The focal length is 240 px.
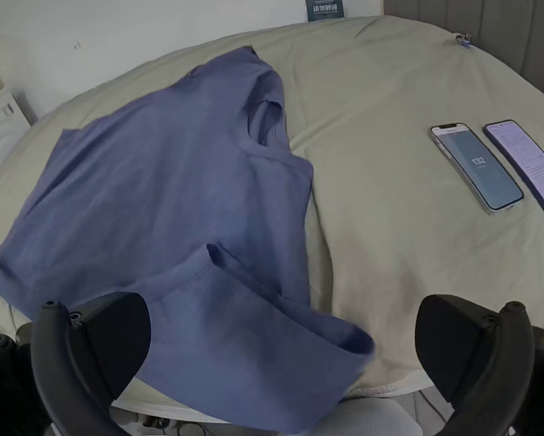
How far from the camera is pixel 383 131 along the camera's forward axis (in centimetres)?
27.4

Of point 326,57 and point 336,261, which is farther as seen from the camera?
point 326,57

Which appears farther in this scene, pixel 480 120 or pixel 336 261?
pixel 480 120

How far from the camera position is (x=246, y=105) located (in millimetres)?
317

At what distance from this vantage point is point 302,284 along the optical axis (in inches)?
7.42

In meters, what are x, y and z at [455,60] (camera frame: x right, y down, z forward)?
(0.391, -0.319, 0.327)

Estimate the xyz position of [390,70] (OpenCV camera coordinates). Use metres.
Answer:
(0.220, -0.266, 0.348)

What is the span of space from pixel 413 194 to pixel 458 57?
16.63 inches

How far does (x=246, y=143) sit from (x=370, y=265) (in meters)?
0.191

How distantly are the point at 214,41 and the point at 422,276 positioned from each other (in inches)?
41.37

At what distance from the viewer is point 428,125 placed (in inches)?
10.34

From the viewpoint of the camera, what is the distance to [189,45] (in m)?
0.896

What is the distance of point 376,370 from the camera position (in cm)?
14.2

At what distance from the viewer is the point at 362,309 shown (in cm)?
16.8

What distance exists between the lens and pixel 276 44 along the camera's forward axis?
1.830ft

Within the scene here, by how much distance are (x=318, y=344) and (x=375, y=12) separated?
4.335ft

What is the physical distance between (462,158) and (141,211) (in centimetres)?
40.1

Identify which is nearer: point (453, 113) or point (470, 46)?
point (453, 113)

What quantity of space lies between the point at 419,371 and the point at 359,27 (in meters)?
0.847

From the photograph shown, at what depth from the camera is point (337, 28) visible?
1.931ft

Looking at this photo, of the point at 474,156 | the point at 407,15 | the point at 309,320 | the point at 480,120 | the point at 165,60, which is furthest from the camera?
the point at 165,60

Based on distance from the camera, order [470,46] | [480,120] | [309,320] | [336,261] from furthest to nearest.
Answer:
1. [470,46]
2. [480,120]
3. [336,261]
4. [309,320]

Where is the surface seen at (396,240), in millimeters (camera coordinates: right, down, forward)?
(109, 23, 194)
